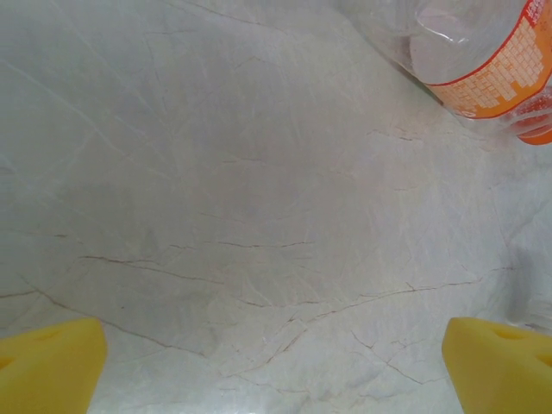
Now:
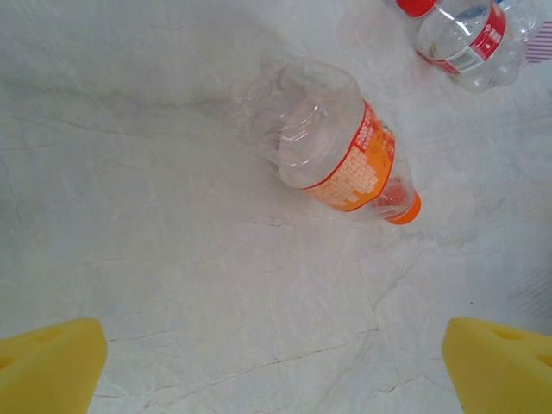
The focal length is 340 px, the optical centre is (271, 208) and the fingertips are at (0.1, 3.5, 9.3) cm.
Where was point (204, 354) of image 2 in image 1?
[342, 272]
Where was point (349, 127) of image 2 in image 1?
out of view
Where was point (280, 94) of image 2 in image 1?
out of view
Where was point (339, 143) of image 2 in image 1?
[509, 10]
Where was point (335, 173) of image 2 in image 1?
[498, 55]
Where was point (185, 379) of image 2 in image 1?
[325, 296]
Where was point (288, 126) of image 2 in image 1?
out of view
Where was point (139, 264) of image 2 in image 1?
[276, 167]
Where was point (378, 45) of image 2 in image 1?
out of view
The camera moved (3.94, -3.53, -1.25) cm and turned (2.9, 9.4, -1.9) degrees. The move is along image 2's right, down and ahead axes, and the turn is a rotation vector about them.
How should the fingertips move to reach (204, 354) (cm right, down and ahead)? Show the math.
In image 1: (342, 272)
Lens distortion: small
With the camera's turn undone = (342, 272) rotated by (-2.9, -9.4, 1.9) degrees = (283, 290)
Disparity in x = 283 - 204 = 79 px
Pixels from centre = 283 - 271 = 12 px
Depth = (focal length * move right - pixels from centre * move ahead) / disparity = (340 * 3.94 - 12 * (-1.25)) / 79 = (1339.6 - (-15)) / 79 = 1354.6 / 79 = 17.1 cm
Right of the camera = (x - centre x) * depth / focal length = (204 - 271) * 17.1 / 340 = -3.4 cm
Down from the camera = (y - centre y) * depth / focal length = (354 - 208) * 17.1 / 340 = 7.3 cm
From the fingertips = (right, down, depth) - fingertips = (-3.4, 7.3, 17.1) - (0.1, 3.5, 9.3) = (-3.5, 3.8, 7.8) cm
Between the fingers? no
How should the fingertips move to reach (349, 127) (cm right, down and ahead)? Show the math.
In image 1: out of view, so can't triangulate
Depth by eye ≈ 16.0 cm
Right of the camera = (x - centre x) * depth / focal length = (349 - 271) * 16.0 / 340 = 3.7 cm
Down from the camera = (y - centre y) * depth / focal length = (127 - 208) * 16.0 / 340 = -3.8 cm
From the fingertips = (right, down, depth) - fingertips = (3.7, -3.8, 16.0) - (0.1, 3.5, 9.3) = (3.6, -7.3, 6.7) cm
Between the fingers? no
